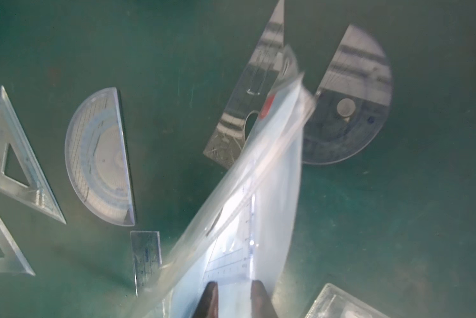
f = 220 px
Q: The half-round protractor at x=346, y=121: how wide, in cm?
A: 5.0 cm
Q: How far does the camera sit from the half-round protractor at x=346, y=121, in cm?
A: 15.0 cm
